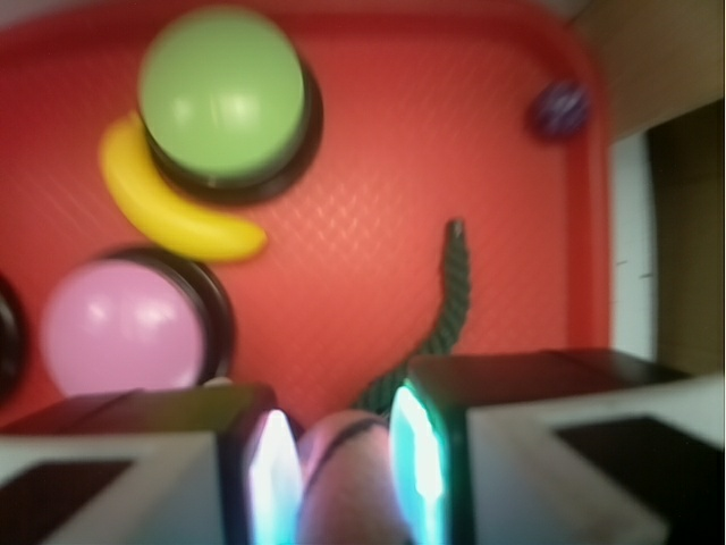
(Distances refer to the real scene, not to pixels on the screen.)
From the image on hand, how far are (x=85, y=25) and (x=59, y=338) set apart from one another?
0.505ft

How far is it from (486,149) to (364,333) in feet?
0.368

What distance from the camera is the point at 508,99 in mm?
188

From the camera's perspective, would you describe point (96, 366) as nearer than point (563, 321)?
Yes

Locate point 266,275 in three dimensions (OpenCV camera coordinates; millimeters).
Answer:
(-39, -1, 186)

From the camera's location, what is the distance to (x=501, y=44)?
0.602ft

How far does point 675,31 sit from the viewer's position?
142 millimetres

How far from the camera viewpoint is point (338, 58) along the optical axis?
18.4 cm

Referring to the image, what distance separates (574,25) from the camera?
18.1 centimetres

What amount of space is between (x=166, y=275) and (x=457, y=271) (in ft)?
0.444

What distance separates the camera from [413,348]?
18.8 cm

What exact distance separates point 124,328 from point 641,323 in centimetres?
26.1

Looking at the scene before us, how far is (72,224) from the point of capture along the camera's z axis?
0.182 meters

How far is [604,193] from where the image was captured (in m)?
0.182

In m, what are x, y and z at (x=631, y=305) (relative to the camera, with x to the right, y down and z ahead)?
(0.158, 0.016, 0.197)

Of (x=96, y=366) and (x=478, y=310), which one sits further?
(x=478, y=310)

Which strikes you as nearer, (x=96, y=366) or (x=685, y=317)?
(x=96, y=366)

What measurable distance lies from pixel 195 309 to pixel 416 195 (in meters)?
0.117

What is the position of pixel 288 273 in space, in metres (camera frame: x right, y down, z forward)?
(-0.028, -0.002, 0.186)

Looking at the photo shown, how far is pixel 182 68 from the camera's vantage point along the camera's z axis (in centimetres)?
14.5

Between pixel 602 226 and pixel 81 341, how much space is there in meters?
0.250
